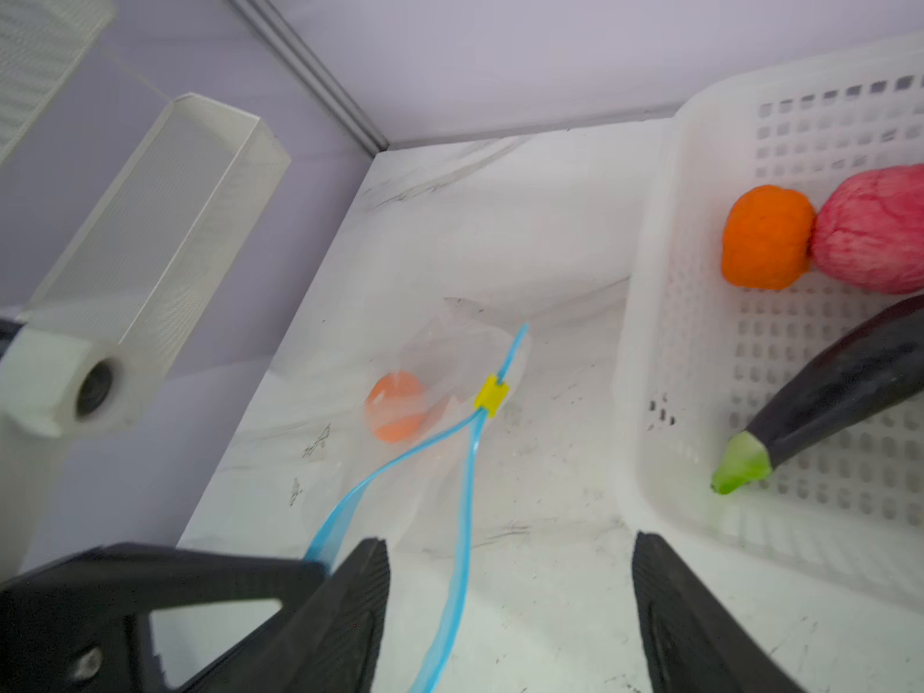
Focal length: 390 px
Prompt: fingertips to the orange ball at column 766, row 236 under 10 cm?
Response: No

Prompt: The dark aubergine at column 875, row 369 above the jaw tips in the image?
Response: Yes

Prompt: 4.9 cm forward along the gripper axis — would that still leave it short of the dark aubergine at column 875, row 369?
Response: Yes

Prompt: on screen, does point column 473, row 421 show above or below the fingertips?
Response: Above

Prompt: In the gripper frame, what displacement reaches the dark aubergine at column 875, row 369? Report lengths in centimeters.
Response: 19.8 cm to the right, then 2.3 cm down, then 11.3 cm forward

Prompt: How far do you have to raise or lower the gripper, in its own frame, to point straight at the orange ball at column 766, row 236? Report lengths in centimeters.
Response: 2.6 cm up

